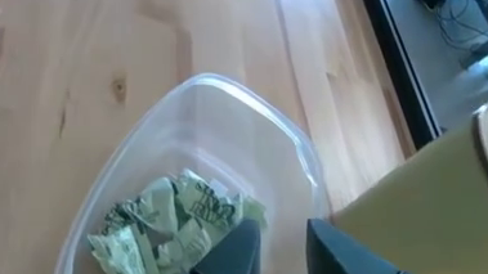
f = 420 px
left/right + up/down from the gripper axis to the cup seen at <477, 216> Right 90 mm, then down 30 mm
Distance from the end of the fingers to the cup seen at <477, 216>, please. About 120 mm
